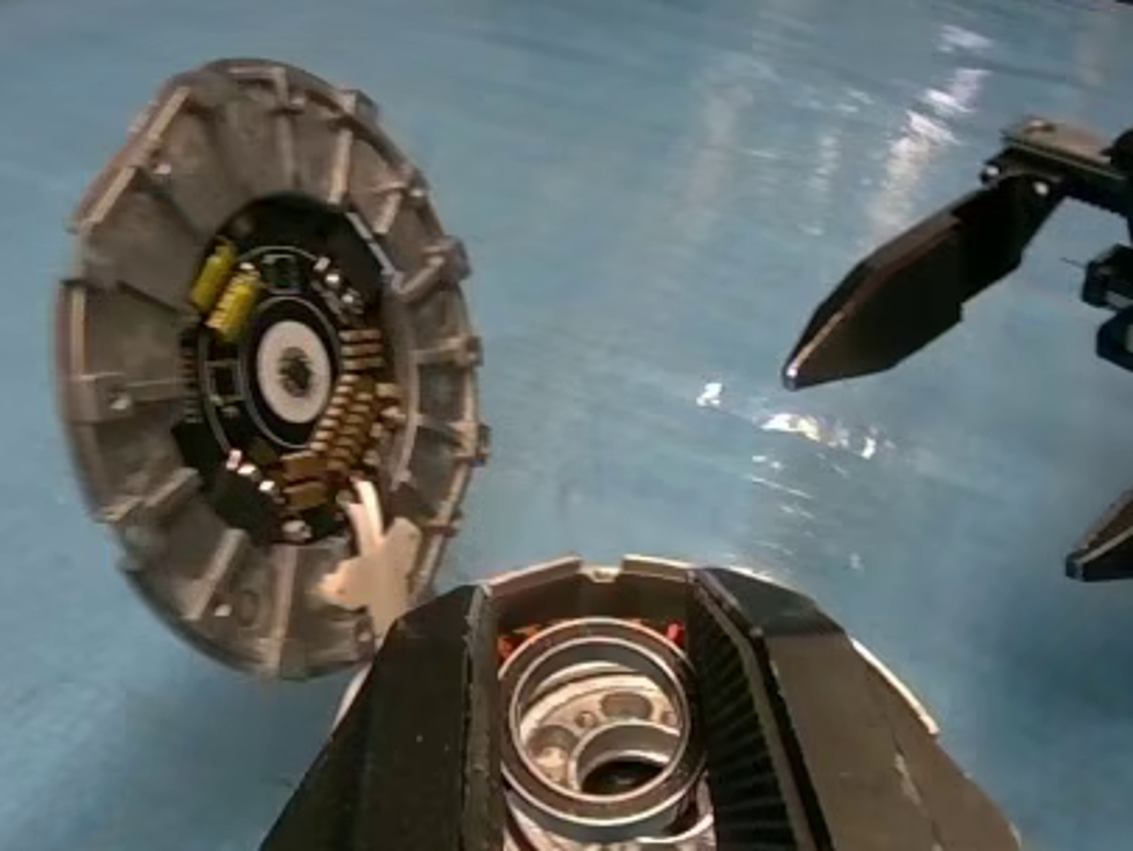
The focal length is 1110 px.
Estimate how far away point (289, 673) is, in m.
0.16
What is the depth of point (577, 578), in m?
0.12
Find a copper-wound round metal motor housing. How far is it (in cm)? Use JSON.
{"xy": [264, 326], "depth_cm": 16.5}
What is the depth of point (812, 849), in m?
0.07
